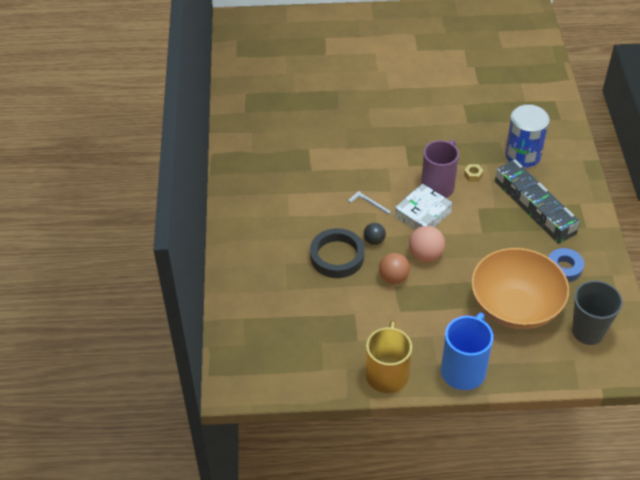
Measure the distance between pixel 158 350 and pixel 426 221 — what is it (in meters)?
1.184

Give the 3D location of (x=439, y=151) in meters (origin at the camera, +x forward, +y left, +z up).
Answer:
(2.055, -0.233, 0.173)

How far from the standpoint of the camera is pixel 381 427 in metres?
2.756

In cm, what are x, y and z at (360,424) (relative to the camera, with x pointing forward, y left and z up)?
(276.2, -10.6, -48.4)

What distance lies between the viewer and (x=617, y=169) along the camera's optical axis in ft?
10.992

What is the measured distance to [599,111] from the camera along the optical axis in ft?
11.564

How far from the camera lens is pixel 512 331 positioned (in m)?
1.860

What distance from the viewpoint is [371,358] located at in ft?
5.667

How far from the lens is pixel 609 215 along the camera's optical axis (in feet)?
6.674

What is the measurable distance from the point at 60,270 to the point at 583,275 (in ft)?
5.614

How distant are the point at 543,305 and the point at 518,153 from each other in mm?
353

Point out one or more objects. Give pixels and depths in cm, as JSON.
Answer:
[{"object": "nut", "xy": [474, 170], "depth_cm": 210.7}, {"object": "mug", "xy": [440, 167], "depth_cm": 199.7}]

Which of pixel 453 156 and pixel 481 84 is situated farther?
pixel 481 84

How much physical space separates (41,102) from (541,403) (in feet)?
7.733

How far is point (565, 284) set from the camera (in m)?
1.857

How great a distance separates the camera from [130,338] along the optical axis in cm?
294.7

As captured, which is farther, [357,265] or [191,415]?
[357,265]

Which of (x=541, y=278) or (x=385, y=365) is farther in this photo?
(x=541, y=278)
